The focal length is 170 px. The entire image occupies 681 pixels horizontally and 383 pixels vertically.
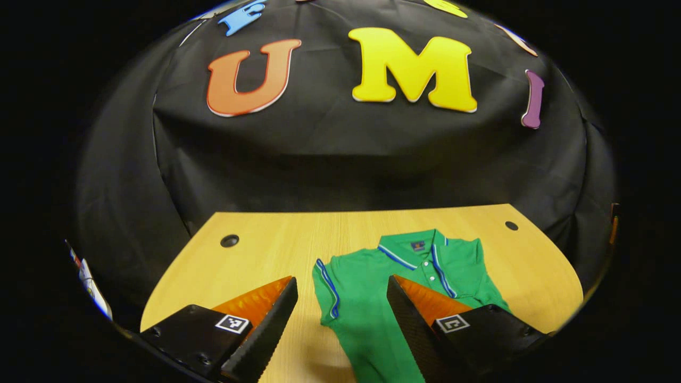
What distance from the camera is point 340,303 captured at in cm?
21.1

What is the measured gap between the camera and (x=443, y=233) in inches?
15.18

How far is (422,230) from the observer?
1.328 ft
